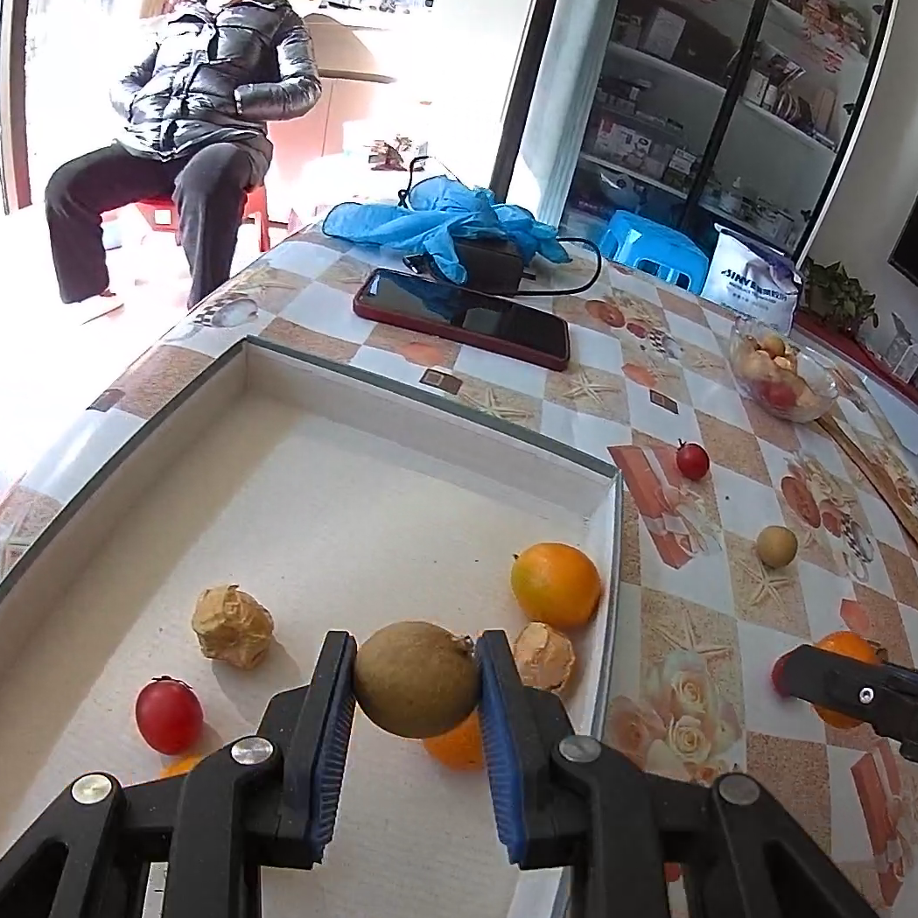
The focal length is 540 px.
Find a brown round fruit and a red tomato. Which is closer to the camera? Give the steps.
Brown round fruit: pixel (416, 680), depth ≈ 10.3 cm
Red tomato: pixel (169, 715), depth ≈ 14.8 cm
Depths: 10.3 < 14.8
Closer to the camera: brown round fruit
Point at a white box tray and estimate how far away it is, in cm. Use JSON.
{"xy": [426, 405], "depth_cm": 26.2}
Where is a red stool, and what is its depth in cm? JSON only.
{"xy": [257, 213], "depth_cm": 146.3}
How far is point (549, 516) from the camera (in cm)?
26.6
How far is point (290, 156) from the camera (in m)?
1.421
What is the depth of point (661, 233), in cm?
129.9
